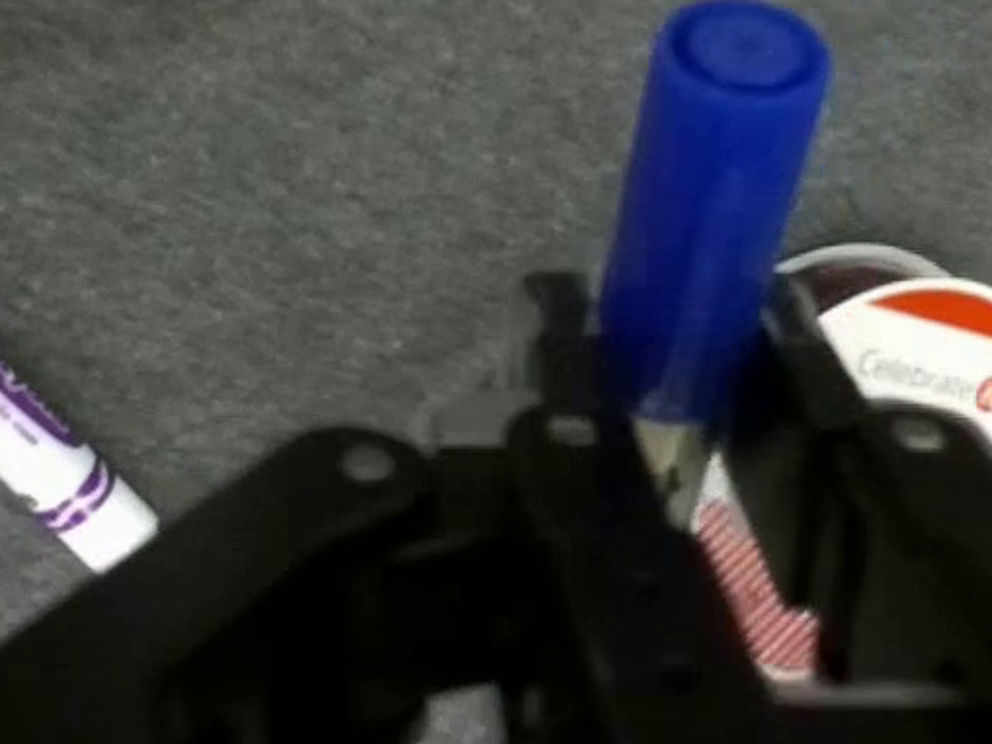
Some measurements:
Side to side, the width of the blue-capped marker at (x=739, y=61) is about 0.6 inches.
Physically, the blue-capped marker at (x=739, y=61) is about 1.8 inches in length.
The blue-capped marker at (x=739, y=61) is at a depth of 5.3 inches.
